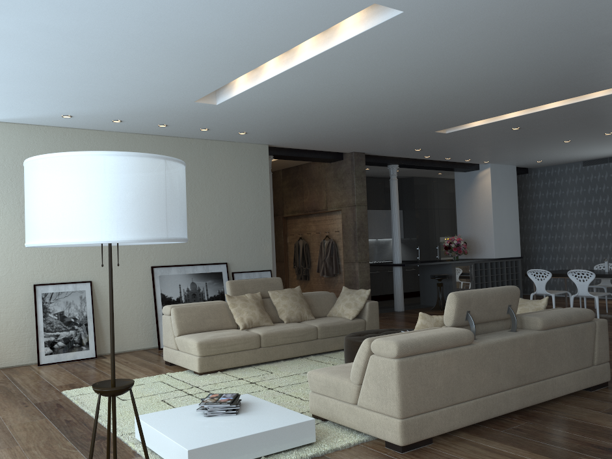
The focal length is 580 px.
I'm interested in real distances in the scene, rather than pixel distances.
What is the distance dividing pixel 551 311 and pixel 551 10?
2410 millimetres

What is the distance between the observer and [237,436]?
138 inches

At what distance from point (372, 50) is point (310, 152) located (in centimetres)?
514

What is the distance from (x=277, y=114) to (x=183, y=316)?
2716 mm

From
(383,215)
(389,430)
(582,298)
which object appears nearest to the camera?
(389,430)

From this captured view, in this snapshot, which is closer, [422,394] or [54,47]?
[422,394]

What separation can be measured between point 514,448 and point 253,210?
19.8 feet

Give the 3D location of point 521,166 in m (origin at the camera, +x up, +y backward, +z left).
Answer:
(1.44, -13.30, -4.97)

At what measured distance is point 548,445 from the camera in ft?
12.1

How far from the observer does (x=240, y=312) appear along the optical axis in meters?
6.80

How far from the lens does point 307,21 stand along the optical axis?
14.1ft

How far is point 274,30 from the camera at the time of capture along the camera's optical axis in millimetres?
4434

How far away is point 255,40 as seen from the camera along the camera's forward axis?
15.2 ft

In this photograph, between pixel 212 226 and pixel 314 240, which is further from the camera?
pixel 314 240

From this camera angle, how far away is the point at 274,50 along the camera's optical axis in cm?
488

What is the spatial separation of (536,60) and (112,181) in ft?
14.9

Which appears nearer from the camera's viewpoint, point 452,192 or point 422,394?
point 422,394

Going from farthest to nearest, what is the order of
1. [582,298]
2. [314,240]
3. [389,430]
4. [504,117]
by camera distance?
[582,298] → [314,240] → [504,117] → [389,430]

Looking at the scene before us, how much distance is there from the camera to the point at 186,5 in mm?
3926

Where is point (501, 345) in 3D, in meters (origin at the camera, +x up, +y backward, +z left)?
(-0.85, -4.22, -1.43)

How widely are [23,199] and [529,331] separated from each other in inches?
235

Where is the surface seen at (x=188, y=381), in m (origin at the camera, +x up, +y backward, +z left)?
(-1.52, -5.74, 1.17)

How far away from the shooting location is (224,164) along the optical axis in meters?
8.78
